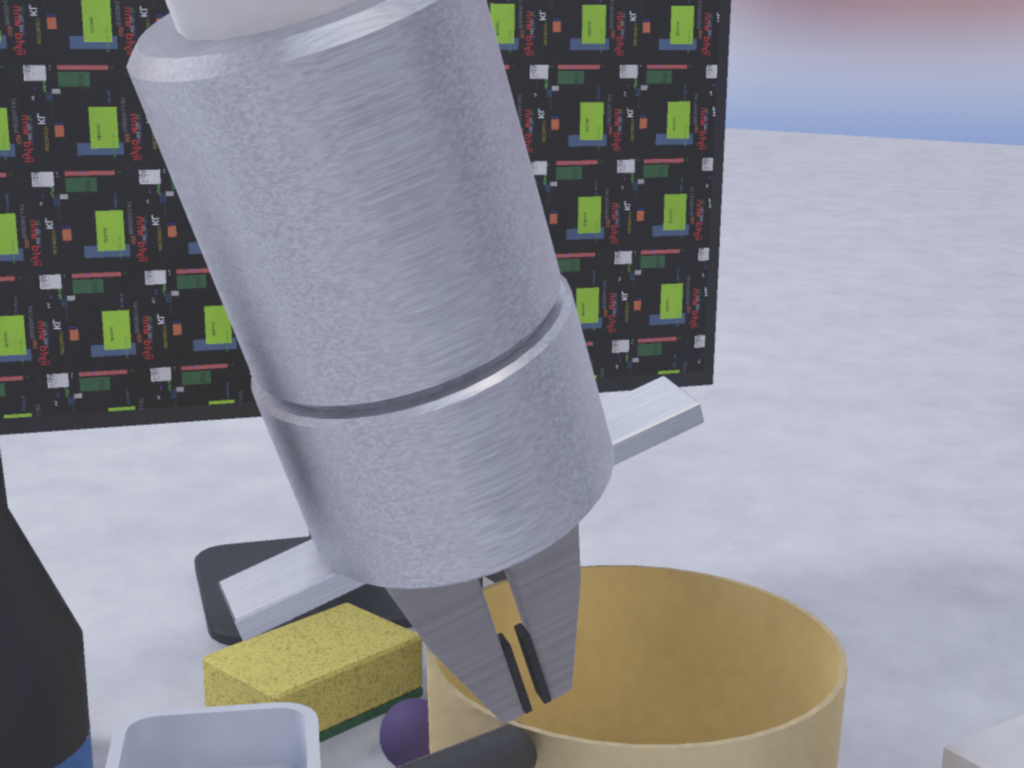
1. how far past the spot at pixel <451, 452> is the ball at pixel <405, 731>, depth-wise
0.493 m
2. Which one is farther, camera-wise: the spot at pixel <906, 404> or the sponge at pixel <322, 668>?
the spot at pixel <906, 404>
3. Depth to the spot at pixel <521, 594>, please.
0.324 m
4. Can you tell how far the spot at pixel <701, 171> is from the camera?
1.026 m
